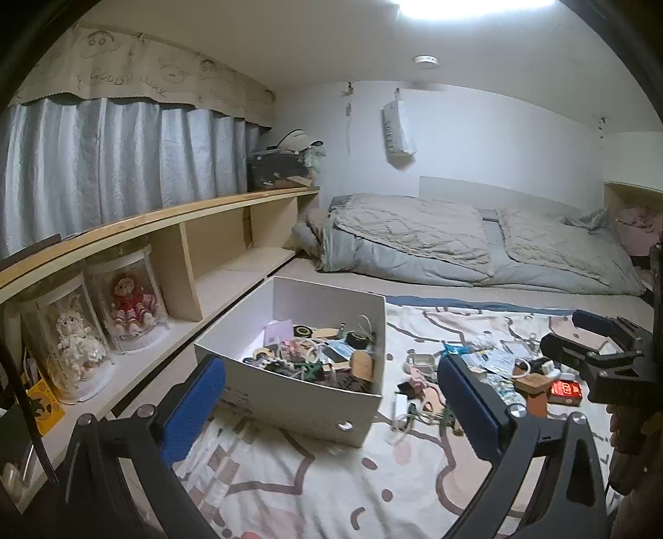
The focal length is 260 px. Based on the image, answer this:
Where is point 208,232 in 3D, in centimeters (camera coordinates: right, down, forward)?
(-46.0, -19.8, 88.6)

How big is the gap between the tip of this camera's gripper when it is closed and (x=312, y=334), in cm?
41.2

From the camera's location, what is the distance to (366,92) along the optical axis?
1084 millimetres

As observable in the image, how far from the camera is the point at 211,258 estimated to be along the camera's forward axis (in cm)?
92.4

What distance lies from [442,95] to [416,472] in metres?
1.540

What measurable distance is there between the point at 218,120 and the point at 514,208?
58.93 inches

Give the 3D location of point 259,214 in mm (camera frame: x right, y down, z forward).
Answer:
(-329, -333, 1142)

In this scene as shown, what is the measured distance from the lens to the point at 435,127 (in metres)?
1.077

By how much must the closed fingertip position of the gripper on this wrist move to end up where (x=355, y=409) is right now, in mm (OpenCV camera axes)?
(32, 115, 150)

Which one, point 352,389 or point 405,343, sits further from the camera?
point 405,343

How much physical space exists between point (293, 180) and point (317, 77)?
2.037 feet

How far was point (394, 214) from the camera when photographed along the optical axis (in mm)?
1020

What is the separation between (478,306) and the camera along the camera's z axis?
677mm

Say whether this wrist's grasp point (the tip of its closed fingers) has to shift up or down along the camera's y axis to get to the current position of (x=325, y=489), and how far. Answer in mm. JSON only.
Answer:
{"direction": "down", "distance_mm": 214}

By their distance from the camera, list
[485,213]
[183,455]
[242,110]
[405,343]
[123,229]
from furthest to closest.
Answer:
1. [485,213]
2. [242,110]
3. [405,343]
4. [123,229]
5. [183,455]

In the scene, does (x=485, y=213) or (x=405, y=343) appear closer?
(x=405, y=343)

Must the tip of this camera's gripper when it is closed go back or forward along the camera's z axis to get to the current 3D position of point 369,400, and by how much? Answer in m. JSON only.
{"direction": "forward", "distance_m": 0.141}

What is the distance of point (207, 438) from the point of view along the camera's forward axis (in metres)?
0.276

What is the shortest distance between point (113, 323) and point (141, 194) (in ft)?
1.400

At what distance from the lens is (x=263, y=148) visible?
1258 millimetres

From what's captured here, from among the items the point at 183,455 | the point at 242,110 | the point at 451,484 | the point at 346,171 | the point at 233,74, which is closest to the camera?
the point at 183,455

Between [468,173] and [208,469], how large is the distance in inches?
59.49

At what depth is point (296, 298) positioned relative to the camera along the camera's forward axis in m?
0.582

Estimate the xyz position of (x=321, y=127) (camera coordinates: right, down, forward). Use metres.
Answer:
(-0.040, -0.877, 1.227)

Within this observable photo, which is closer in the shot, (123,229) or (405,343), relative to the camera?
(123,229)

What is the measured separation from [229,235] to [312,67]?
0.920m

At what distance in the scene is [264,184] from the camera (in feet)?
3.959
